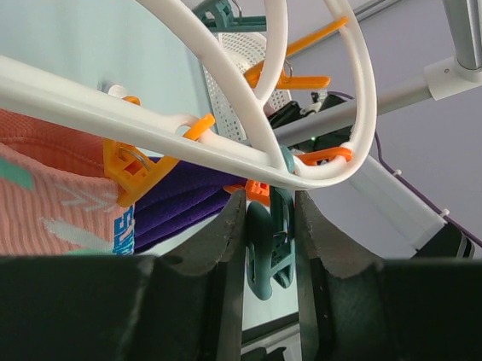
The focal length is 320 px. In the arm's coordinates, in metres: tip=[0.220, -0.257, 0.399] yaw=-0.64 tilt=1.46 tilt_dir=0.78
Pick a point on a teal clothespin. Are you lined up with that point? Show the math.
Teal clothespin: at (270, 229)
Spot straight below the gripper: (4, 273)
Gap right in the image ≈ -0.014 m (measured in the arm's xy plane; from this camera angle, the point appears right of the landing spot)
Gap up in the image ≈ -0.021 m (measured in the arm's xy plane; from this camera angle, the point appears above the landing spot)
Image right, in the arm's axes = (cos(yaw), sin(yaw)) = (cos(-0.64), sin(-0.64)) = (0.802, -0.597)
Image up, in the arm's axes = (-sin(yaw), cos(yaw)) = (0.597, 0.802)
Move = gap right · image right + gap up · image up = -0.014 · (0.802, -0.597) + (-0.021) · (0.597, 0.802) = (-0.024, -0.008) m
Target = tip + move = (0.220, -0.257) + (-0.024, -0.008) = (0.196, -0.265) m
Distance to move = √((-0.024)² + (-0.008)²) = 0.025 m
Lined up (within 0.02 m)? 0.025 ≥ 0.02, so no
